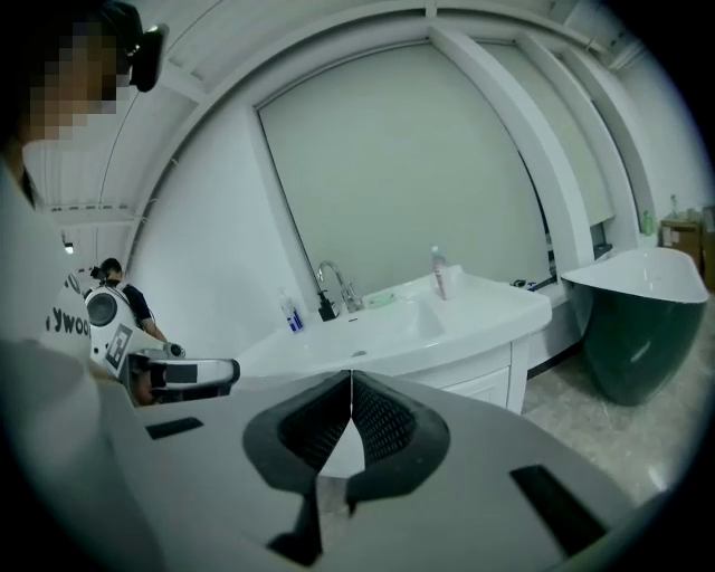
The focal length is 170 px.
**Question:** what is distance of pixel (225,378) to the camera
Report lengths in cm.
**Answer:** 13.6 cm.

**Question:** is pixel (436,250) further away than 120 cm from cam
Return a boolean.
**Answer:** False

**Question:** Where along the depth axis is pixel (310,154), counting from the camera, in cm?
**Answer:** 88.3 cm.

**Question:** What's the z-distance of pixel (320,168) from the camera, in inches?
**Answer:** 35.0 in.

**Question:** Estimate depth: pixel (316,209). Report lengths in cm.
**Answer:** 94.5 cm.

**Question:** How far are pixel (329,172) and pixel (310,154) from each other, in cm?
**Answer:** 19.9 cm.

